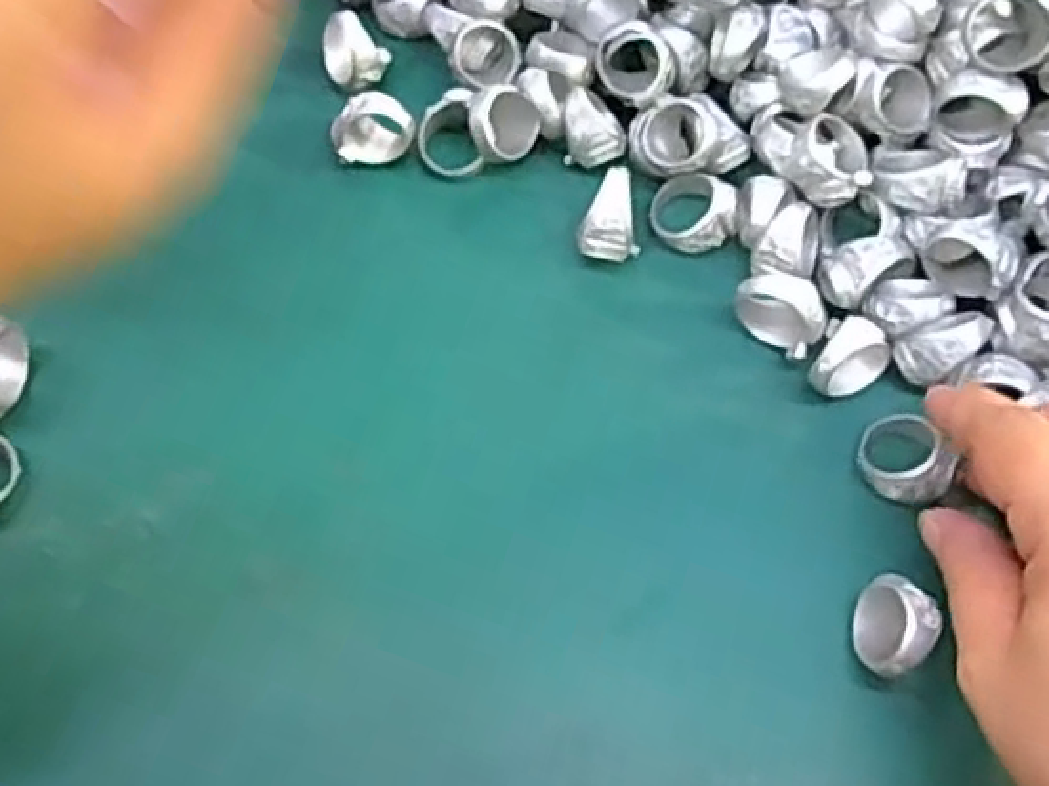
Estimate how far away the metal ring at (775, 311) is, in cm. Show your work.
Edge pixels: (735, 315), (828, 315)
Actual size ≈ 2.9 cm
Size in pixels = 828 - 735 = 93 px
Focal length ≈ 1090 px
Distance = focal length * actual size / size in pixels = 1090 * 2.9 / 93 = 34.0 cm
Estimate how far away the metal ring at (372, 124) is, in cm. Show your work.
Edge pixels: (330, 128), (415, 128)
Actual size ≈ 2.9 cm
Size in pixels = 415 - 330 = 85 px
Distance = focal length * actual size / size in pixels = 1090 * 2.9 / 85 = 37.2 cm
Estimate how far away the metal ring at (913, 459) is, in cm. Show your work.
Edge pixels: (854, 459), (959, 459)
Actual size ≈ 3.1 cm
Size in pixels = 959 - 854 = 105 px
Distance = focal length * actual size / size in pixels = 1090 * 3.1 / 105 = 32.2 cm
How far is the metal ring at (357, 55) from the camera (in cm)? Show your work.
Edge pixels: (350, 9), (350, 92)
Actual size ≈ 2.8 cm
Size in pixels = 92 - 9 = 83 px
Distance = focal length * actual size / size in pixels = 1090 * 2.8 / 83 = 36.8 cm
